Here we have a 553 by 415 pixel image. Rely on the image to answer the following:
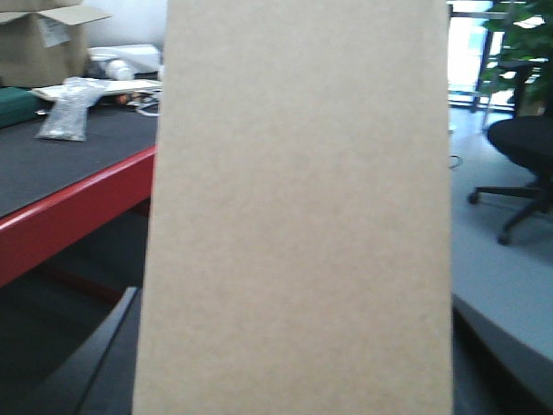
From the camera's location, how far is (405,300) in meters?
0.074

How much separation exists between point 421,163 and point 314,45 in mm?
28

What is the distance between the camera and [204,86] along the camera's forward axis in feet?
0.256

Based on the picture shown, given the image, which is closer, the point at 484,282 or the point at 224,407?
the point at 224,407

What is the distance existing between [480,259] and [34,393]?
1.825 m

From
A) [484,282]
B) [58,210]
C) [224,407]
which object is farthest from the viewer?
[484,282]

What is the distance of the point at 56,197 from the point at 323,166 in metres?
0.810

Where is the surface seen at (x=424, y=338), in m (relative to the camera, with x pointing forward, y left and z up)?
(0.073, -0.024, -0.021)

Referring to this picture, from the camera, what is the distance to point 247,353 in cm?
7.3

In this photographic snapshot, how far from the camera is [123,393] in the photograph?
0.249 ft

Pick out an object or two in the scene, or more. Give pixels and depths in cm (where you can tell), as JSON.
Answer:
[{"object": "cardboard box", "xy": [297, 199], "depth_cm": 7.6}, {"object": "conveyor", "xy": [43, 172]}]

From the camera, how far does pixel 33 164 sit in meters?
0.930

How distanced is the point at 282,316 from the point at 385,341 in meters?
0.017

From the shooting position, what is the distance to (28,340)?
4.250 ft

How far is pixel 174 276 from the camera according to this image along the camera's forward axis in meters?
0.075

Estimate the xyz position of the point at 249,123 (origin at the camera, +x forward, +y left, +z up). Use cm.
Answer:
(7.8, 0.5, 1.5)

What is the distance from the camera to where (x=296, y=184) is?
0.251 ft
